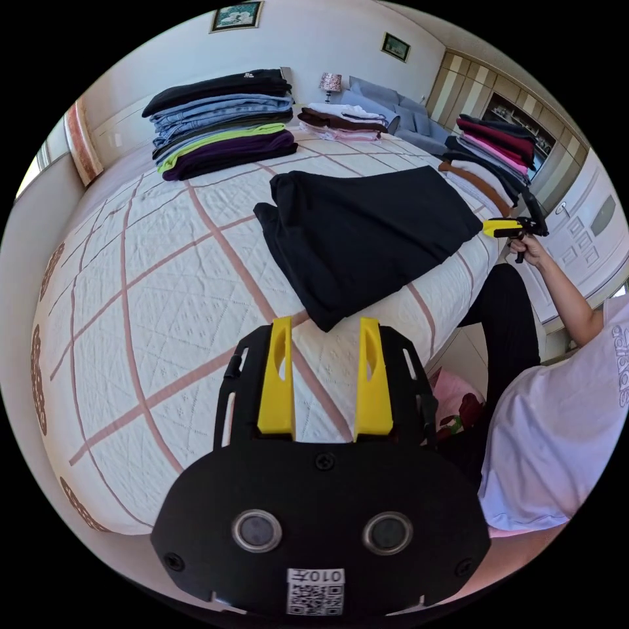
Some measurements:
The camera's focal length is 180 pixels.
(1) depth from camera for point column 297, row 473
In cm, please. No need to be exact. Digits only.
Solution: 4
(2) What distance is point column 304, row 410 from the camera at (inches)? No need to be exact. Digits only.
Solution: 8
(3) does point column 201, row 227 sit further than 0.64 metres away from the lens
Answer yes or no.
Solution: no
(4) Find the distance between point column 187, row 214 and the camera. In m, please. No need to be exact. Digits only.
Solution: 0.30
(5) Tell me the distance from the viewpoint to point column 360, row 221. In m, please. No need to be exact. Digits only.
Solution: 0.30
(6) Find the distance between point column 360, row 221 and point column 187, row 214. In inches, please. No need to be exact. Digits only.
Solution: 15
